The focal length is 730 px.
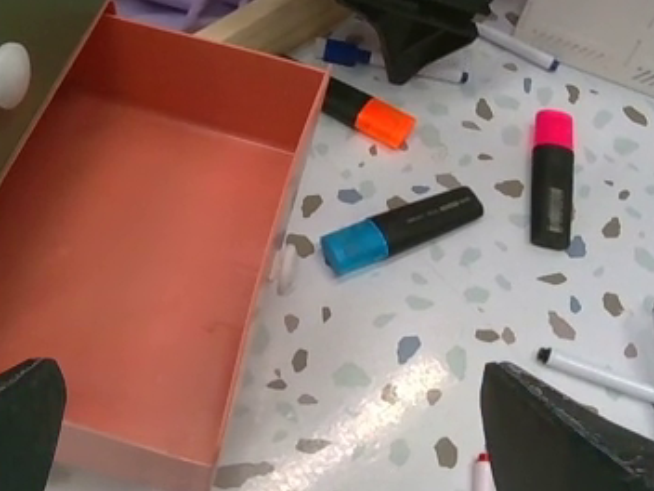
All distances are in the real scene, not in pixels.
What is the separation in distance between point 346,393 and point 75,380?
0.493 feet

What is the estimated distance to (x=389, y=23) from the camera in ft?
1.48

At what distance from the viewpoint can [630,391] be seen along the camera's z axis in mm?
402

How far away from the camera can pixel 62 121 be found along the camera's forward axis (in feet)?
1.18

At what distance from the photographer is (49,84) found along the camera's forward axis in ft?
0.91

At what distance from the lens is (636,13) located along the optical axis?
500 millimetres

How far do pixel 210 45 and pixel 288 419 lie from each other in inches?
7.45

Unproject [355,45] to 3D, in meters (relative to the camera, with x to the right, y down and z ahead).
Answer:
(0.021, -0.144, 0.527)

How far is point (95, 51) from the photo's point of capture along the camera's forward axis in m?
0.34

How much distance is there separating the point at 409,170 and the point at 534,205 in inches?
3.23

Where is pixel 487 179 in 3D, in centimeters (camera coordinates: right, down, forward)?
(10.6, -4.3, 48.0)

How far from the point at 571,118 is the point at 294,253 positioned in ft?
0.72

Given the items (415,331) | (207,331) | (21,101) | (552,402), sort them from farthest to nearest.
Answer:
(415,331) > (207,331) > (21,101) > (552,402)

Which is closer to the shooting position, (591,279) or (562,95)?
(591,279)

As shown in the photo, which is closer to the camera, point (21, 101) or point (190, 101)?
point (21, 101)

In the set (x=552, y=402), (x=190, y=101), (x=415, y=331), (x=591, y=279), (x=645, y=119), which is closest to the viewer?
(x=552, y=402)

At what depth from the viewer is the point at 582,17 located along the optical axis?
20.36 inches

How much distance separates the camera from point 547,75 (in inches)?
21.35

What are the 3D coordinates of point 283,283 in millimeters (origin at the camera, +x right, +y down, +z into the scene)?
(-25, 22, 417)

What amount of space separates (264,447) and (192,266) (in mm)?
104

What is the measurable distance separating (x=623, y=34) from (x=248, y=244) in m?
0.34

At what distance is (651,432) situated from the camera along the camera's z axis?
15.55 inches

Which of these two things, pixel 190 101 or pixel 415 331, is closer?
pixel 190 101
